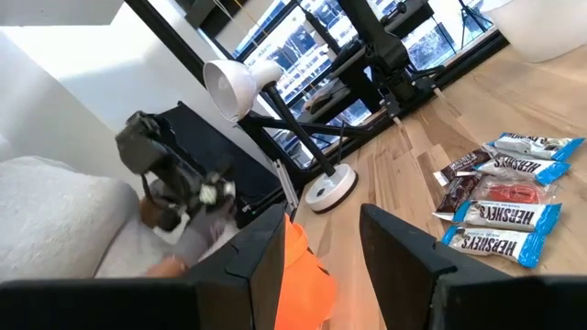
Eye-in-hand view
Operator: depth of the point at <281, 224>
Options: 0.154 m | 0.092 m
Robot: 0.092 m
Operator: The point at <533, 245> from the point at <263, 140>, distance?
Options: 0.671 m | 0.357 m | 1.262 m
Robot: 0.671 m
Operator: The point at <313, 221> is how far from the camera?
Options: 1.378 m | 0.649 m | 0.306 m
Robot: 0.649 m
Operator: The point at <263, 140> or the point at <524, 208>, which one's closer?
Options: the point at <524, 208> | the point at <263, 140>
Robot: the point at <524, 208>
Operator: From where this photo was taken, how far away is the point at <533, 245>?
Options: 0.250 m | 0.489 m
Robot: 0.250 m
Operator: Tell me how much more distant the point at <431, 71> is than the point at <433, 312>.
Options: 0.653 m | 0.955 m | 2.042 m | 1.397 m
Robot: 0.653 m
